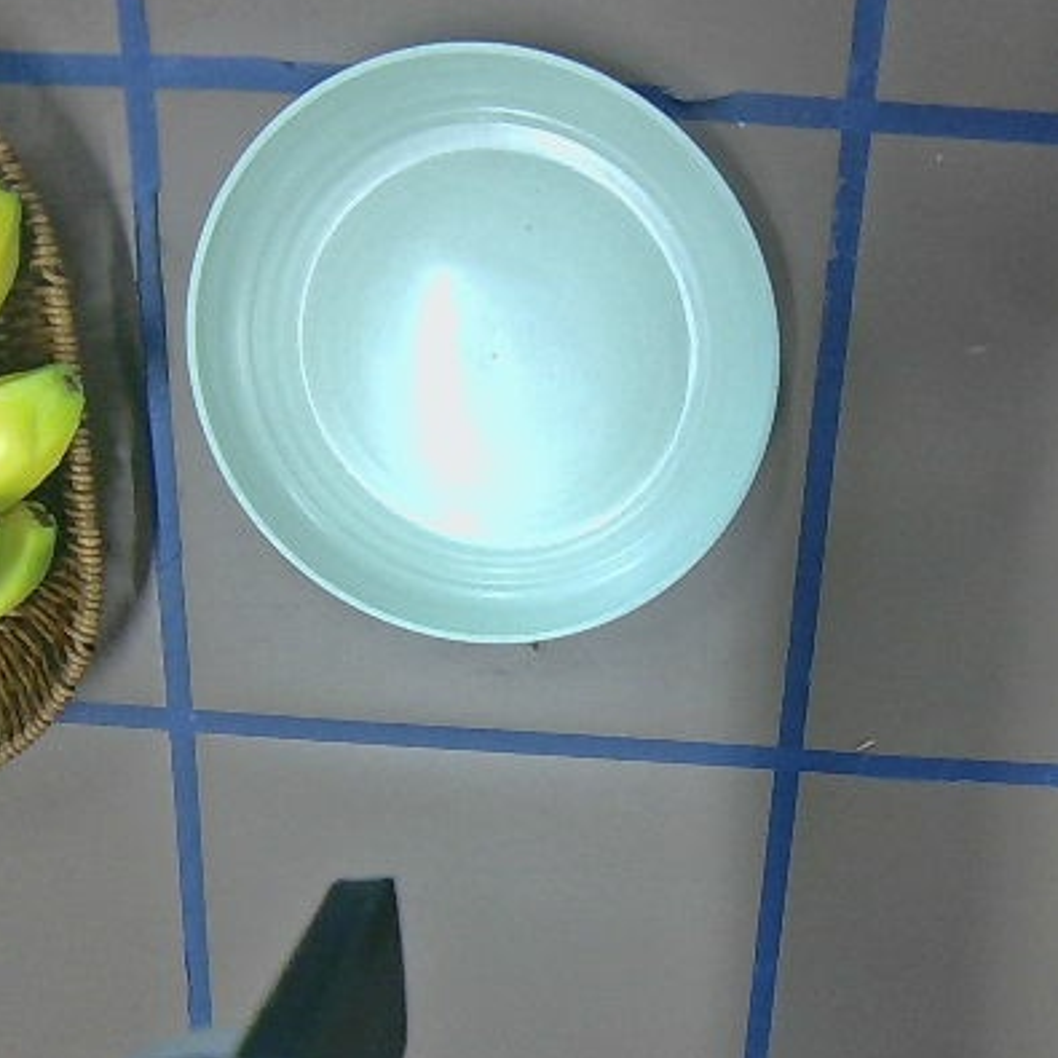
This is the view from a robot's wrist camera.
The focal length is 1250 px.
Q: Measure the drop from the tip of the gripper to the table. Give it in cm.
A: The drop is 30.3 cm.
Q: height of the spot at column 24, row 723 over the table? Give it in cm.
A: It's 3.5 cm up.
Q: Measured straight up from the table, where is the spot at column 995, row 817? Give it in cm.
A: It's 0.0 cm up.
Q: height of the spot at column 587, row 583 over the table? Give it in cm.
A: Its height is 1.7 cm.
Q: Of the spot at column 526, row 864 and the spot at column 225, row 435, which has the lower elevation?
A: The spot at column 526, row 864 is lower.
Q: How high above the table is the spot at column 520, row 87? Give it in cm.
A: It's 1.6 cm up.
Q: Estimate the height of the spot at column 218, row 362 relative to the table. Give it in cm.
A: It's 2.0 cm up.
